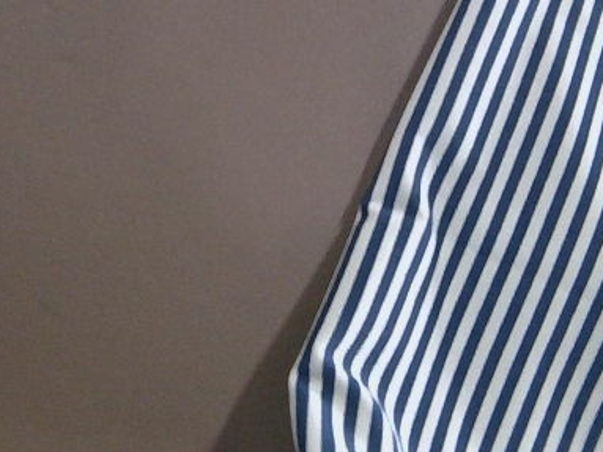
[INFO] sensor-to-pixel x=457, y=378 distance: 8 inches
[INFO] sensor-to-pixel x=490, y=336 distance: 8 inches
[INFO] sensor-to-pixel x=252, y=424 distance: 8 inches
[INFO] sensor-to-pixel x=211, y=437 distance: 8 inches
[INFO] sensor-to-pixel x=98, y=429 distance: 7 inches
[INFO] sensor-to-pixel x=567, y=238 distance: 8 inches
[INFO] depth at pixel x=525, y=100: 8 inches
